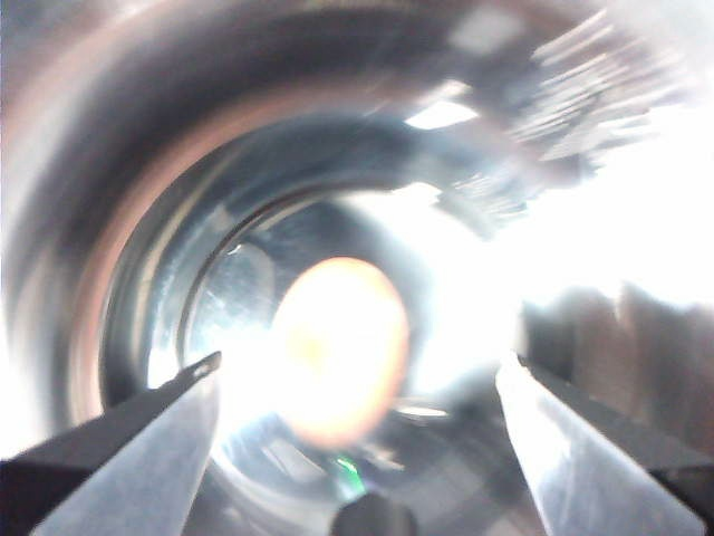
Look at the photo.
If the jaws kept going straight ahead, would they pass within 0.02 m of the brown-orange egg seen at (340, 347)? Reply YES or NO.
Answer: NO
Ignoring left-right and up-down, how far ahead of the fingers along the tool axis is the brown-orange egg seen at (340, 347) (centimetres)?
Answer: about 6.8 cm
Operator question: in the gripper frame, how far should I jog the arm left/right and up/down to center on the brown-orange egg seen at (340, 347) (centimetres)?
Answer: 1.0 cm left, then 3.5 cm down
